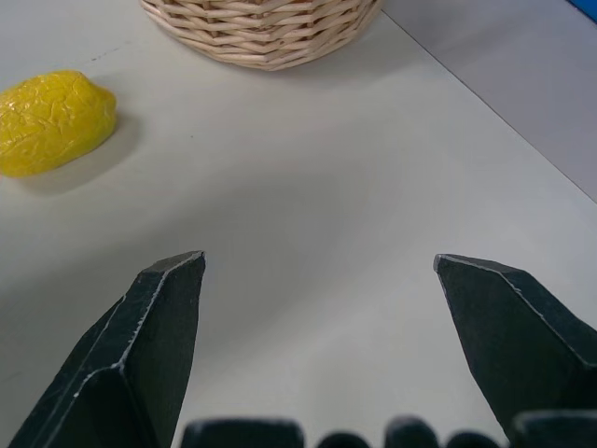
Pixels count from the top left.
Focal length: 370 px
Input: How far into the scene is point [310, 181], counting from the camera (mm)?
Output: 232 millimeters.
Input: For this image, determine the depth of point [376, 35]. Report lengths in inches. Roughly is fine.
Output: 12 inches.
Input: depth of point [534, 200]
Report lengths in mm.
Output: 246 millimeters.
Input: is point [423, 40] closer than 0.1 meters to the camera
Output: Nope.
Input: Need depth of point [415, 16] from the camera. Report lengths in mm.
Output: 309 millimeters.
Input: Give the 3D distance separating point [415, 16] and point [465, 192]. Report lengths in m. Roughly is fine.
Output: 0.17 meters.
